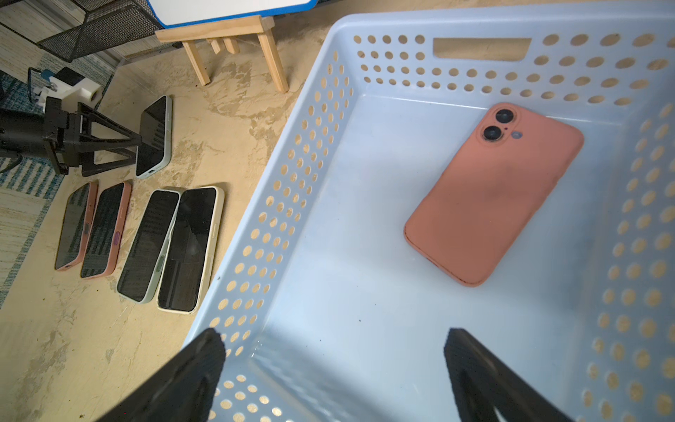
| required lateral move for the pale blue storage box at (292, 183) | left |
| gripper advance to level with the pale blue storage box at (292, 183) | 15.4 cm |
